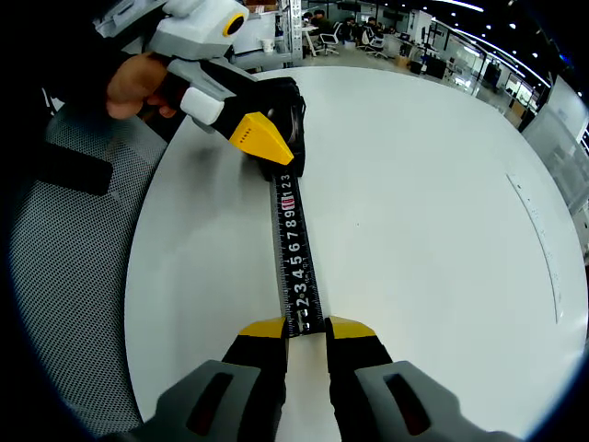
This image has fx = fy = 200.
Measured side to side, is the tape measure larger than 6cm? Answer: nope
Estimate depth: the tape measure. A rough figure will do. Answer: 13cm.
